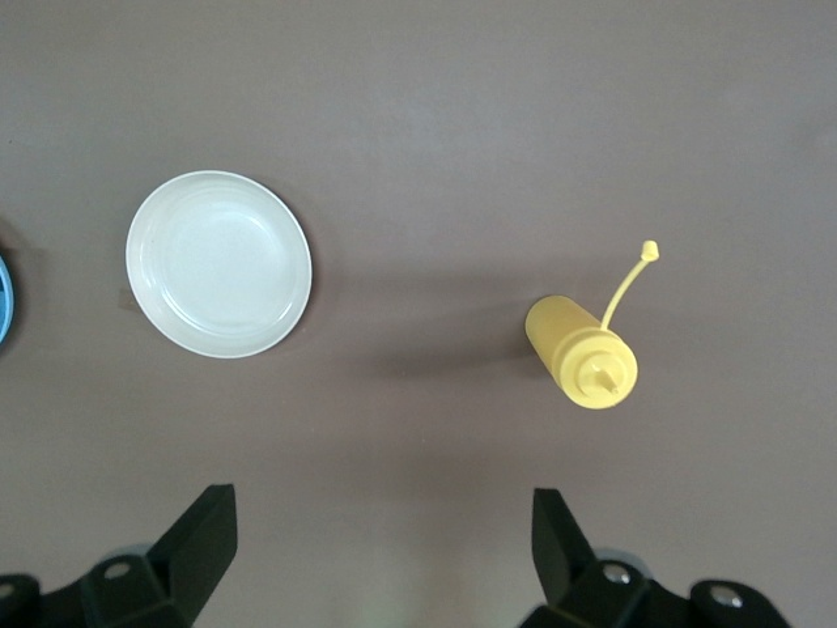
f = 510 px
### how far forward along the gripper's pointing direction is the yellow squeeze bottle seen at (591, 363) relative to the finger tips
(Unit: mm) Answer in JSON.
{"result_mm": 228}

### Left/right offset of the yellow squeeze bottle seen at (591, 363) with respect to the end effector in mm? Answer in JSON. Positive means left.
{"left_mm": -145}

